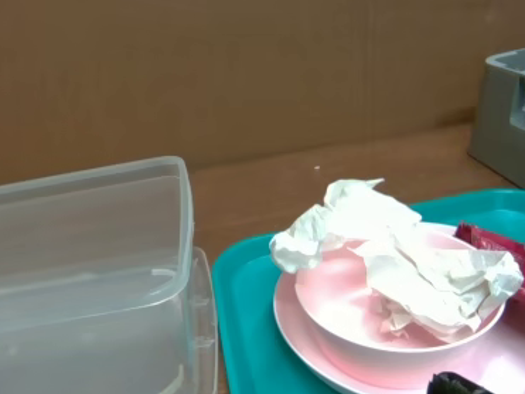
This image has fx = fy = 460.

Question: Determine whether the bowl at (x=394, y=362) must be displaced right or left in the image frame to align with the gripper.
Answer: Left

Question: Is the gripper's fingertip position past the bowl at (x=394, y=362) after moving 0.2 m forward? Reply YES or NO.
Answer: YES

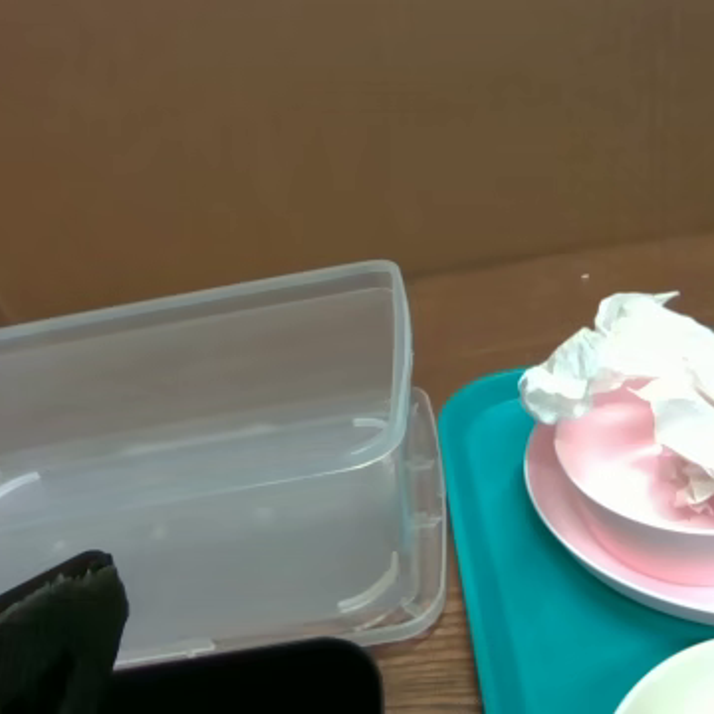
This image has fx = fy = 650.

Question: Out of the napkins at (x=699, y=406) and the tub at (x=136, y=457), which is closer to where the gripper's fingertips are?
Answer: The napkins

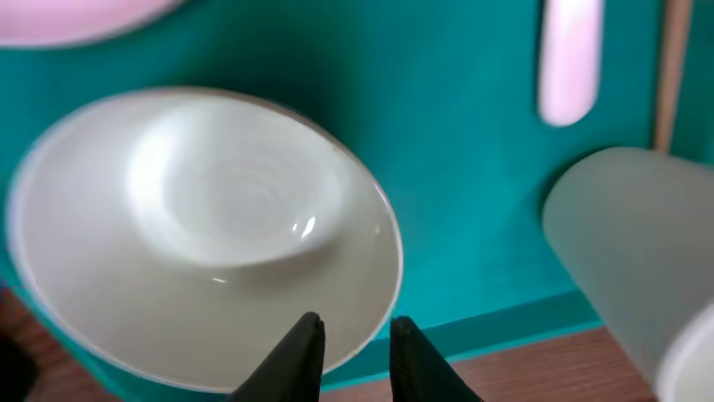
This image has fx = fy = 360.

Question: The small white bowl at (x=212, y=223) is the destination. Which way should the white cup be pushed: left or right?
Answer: Left

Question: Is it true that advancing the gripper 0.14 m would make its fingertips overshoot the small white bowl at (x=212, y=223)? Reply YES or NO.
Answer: YES

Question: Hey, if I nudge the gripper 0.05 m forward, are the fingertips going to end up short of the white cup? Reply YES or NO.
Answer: NO

